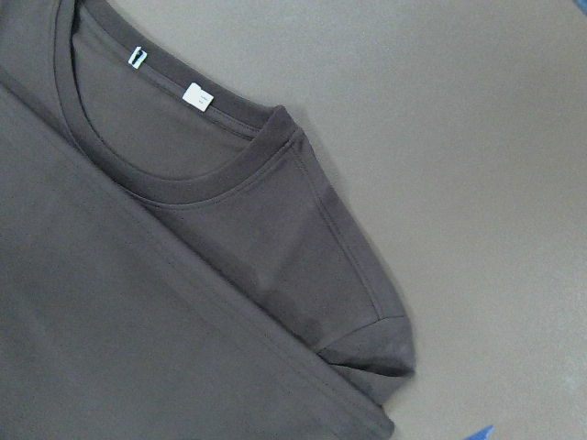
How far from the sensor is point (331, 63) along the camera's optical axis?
267 millimetres

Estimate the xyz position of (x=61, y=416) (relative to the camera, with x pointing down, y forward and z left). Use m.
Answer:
(0.157, 0.335, 0.185)

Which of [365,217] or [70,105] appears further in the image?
[70,105]

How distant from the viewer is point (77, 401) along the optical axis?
0.33 metres

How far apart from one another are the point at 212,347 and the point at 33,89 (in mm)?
237

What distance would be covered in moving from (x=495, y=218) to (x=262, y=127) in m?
0.15

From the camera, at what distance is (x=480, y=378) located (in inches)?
10.27

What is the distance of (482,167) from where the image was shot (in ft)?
0.82

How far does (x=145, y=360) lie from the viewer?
0.31m

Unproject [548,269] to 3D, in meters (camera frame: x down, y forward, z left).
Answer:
(0.030, 0.247, -0.148)

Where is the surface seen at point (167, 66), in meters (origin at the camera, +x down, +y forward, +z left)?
(-0.105, 0.291, 0.087)

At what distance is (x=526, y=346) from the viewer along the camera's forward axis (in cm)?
25.3

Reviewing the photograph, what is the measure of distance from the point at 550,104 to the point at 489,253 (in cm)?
9.2

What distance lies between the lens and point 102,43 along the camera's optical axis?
0.30 meters

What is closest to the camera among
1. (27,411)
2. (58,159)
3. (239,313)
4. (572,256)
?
(572,256)

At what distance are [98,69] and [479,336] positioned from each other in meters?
0.32

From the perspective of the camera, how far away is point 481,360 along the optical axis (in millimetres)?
260

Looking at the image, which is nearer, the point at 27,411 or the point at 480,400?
the point at 480,400

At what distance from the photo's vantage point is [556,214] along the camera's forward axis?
0.799 ft

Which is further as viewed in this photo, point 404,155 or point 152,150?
point 152,150

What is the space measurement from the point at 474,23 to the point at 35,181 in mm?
327

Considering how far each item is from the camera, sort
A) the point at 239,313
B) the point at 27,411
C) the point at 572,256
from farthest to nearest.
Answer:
1. the point at 27,411
2. the point at 239,313
3. the point at 572,256

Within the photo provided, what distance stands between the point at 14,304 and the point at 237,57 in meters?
0.27
